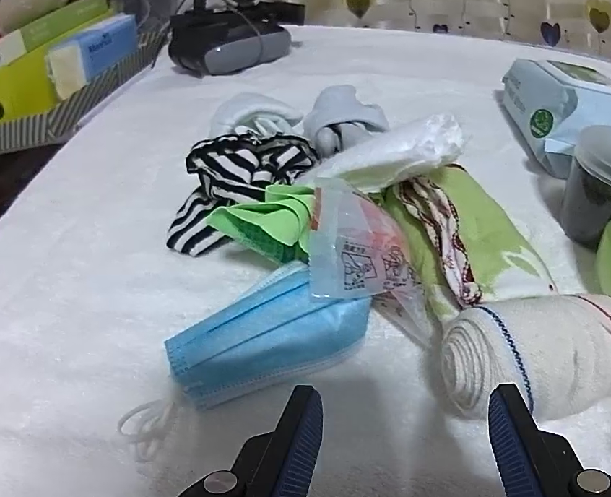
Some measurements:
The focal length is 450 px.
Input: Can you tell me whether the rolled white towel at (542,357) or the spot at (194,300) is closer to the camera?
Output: Going with the rolled white towel at (542,357).
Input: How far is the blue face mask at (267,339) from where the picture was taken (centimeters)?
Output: That's 16.6 centimeters.
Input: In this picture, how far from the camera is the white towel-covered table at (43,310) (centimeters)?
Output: 23.2 centimeters from the camera.
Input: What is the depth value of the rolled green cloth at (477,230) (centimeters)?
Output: 20.0 centimeters or so.
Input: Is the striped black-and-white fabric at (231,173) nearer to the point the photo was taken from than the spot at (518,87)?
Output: yep
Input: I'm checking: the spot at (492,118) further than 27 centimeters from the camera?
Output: yep
